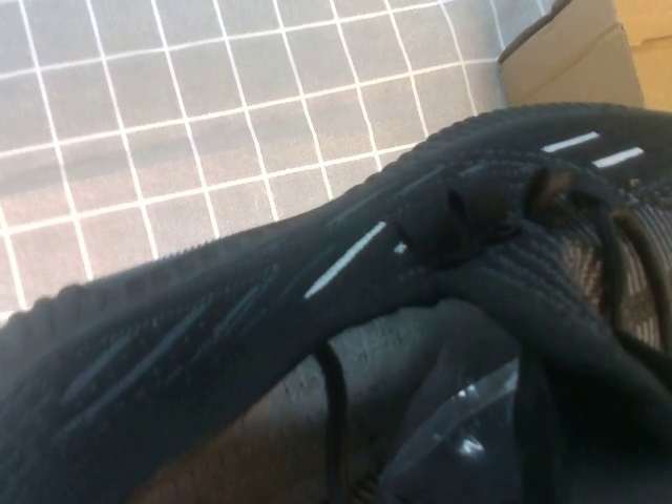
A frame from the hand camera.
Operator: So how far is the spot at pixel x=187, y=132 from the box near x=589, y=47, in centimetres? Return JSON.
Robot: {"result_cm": 24.2}
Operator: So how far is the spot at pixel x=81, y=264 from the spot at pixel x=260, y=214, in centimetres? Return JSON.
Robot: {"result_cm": 11.2}
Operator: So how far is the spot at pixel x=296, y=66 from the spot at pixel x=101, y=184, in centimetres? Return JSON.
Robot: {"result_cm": 14.8}
